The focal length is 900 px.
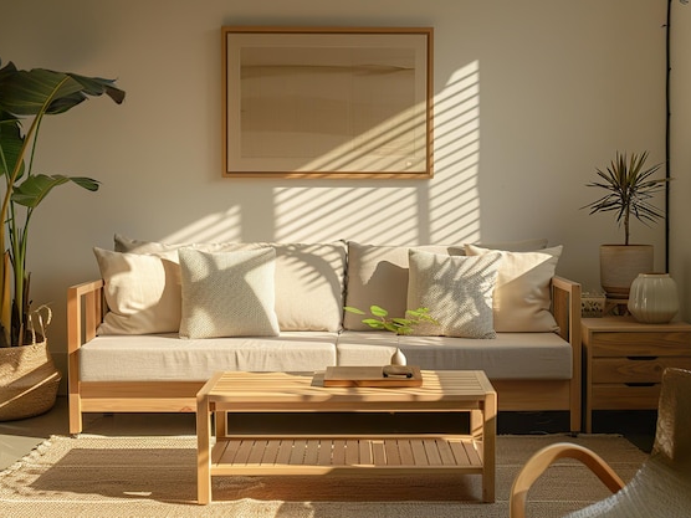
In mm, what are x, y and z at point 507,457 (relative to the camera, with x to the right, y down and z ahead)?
(684, 839, 3810)

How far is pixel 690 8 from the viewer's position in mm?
4683

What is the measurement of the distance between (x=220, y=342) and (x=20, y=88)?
151cm

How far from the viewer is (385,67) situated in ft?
16.5

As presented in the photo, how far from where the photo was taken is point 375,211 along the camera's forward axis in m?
5.10

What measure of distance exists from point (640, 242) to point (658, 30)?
3.89 feet

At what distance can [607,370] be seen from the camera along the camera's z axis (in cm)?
421

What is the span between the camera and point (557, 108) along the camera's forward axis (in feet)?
16.6

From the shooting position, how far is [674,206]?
4.95 meters

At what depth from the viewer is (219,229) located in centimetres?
510

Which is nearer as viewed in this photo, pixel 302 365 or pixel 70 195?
pixel 302 365

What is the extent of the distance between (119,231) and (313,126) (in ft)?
4.07

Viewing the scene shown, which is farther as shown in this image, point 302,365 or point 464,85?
point 464,85

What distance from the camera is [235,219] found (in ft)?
16.7

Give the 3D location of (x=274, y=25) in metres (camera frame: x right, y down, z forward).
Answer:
(-0.40, -1.31, 5.05)

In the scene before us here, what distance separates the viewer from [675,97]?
4.92 metres

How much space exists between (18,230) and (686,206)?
3.60 meters

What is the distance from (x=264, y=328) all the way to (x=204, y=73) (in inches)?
62.2

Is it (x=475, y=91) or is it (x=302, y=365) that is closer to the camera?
(x=302, y=365)

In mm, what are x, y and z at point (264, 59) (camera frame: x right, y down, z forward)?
(-453, -1115, 5038)

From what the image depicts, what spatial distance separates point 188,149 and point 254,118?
1.35 feet
